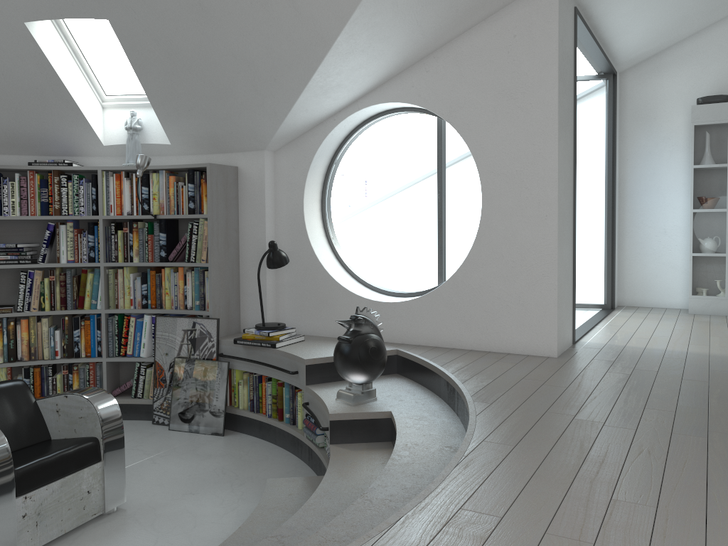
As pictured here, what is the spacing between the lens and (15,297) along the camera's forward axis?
520 centimetres

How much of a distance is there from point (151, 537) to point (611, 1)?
470cm

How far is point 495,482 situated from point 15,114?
451cm

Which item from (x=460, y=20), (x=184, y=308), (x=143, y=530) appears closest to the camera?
(x=143, y=530)

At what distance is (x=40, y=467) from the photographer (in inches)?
119

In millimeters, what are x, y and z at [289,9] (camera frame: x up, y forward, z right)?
(1412, 3640, -429)

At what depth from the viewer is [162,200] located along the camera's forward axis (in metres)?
5.02

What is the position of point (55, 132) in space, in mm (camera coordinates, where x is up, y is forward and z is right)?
(975, 5056, -2479)

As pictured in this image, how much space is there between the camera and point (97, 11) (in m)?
4.07

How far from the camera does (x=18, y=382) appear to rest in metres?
3.55

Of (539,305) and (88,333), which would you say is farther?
(88,333)

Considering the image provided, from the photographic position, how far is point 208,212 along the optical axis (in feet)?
15.9

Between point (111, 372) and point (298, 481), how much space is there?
8.22ft

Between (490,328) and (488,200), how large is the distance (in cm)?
88

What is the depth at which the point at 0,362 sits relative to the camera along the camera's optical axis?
16.1 ft

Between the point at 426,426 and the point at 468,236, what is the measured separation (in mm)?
38663

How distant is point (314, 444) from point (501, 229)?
1.86m

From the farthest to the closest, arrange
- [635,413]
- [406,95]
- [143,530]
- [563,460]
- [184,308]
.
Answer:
[184,308] > [406,95] > [143,530] > [635,413] > [563,460]

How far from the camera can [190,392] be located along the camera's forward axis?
4837mm

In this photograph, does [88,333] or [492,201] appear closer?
[492,201]

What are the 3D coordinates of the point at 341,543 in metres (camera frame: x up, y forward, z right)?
(-0.94, 2.05, -0.07)

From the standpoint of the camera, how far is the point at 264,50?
4.00 m
